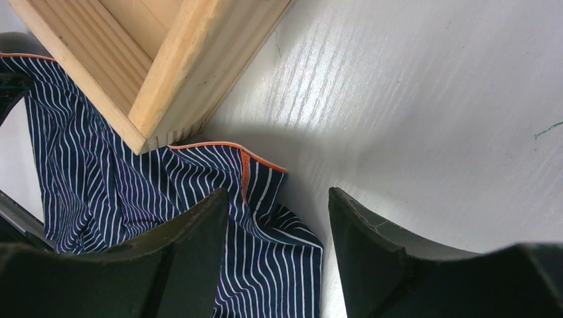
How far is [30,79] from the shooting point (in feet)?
0.825

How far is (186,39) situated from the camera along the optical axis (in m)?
0.116

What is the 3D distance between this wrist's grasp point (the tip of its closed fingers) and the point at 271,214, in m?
0.026

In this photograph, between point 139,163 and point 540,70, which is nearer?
point 540,70

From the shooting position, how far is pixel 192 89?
0.139 meters

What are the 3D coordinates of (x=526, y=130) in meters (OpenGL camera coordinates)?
(0.102, 0.012, -0.118)

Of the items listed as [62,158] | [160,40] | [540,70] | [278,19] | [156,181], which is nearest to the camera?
[540,70]

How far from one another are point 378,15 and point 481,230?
0.372 ft

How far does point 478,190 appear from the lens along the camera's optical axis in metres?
0.133

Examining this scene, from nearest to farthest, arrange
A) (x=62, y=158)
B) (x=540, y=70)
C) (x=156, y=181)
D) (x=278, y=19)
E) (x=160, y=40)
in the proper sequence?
(x=540, y=70) < (x=278, y=19) < (x=160, y=40) < (x=156, y=181) < (x=62, y=158)

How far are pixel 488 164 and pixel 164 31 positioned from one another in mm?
192

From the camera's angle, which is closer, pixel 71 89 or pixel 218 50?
pixel 218 50

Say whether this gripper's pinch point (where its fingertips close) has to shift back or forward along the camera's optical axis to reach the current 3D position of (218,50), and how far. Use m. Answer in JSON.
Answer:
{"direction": "back", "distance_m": 0.022}

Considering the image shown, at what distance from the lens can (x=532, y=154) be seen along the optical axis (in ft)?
0.392

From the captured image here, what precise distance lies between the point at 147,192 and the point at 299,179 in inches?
5.33

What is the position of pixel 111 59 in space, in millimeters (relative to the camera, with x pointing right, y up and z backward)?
(-98, 58, -165)

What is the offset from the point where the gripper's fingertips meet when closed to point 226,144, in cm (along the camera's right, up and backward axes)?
(-2.8, 2.6, -1.1)

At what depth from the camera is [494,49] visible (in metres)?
0.115

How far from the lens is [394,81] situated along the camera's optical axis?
135mm

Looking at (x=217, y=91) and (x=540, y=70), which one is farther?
(x=217, y=91)

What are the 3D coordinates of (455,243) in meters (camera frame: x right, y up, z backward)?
(0.089, -0.042, -0.145)

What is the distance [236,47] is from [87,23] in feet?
0.342

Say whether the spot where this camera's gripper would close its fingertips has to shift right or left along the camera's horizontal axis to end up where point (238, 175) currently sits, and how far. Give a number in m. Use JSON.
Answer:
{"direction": "left", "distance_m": 0.023}

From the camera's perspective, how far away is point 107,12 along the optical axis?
0.188 m

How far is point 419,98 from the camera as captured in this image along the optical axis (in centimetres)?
13.2

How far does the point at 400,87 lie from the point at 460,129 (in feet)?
0.107

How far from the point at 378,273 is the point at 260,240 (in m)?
0.128
